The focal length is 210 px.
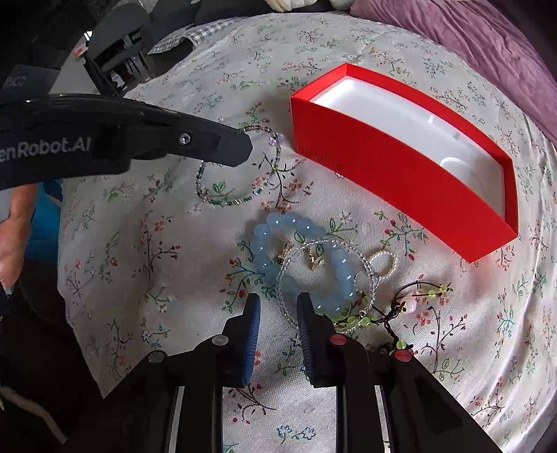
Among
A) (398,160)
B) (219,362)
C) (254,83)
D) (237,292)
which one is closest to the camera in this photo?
(219,362)

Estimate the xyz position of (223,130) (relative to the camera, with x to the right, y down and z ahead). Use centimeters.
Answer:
(-2.6, -5.3, 8.7)

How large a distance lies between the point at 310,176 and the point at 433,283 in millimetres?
121

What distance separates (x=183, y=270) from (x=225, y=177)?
3.23 inches

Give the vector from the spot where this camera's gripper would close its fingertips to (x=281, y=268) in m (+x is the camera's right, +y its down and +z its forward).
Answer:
(0.001, -0.021, 0.010)

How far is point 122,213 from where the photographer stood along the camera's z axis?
0.168m

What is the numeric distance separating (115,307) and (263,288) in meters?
0.130

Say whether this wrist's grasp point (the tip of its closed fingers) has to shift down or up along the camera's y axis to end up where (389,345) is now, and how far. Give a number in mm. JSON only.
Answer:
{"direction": "down", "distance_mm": 24}

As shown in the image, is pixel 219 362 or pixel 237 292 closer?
pixel 219 362

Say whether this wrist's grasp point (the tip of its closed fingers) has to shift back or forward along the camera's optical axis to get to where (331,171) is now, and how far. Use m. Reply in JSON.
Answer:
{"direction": "forward", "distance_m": 0.030}

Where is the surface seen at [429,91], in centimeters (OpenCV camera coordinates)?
(20.3, -20.8, 17.9)

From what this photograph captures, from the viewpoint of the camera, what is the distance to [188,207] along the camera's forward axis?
0.160 m

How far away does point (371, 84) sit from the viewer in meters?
0.142

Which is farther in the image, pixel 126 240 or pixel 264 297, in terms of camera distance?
pixel 126 240

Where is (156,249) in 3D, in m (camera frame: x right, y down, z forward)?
(-0.093, 0.003, 0.144)

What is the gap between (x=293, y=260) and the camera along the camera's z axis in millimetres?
141

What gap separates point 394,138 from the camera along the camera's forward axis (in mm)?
98

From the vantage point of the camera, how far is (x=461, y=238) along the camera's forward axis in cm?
11.1

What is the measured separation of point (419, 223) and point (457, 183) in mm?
52

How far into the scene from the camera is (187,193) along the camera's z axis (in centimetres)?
16.5

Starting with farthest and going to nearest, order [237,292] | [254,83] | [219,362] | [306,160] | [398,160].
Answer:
1. [254,83]
2. [306,160]
3. [237,292]
4. [398,160]
5. [219,362]

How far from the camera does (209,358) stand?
66 mm

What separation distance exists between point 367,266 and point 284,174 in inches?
3.65

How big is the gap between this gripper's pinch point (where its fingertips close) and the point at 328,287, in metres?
0.031

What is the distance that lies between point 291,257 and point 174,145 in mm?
98

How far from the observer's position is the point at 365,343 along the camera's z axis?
0.111 meters

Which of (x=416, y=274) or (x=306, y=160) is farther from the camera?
(x=306, y=160)
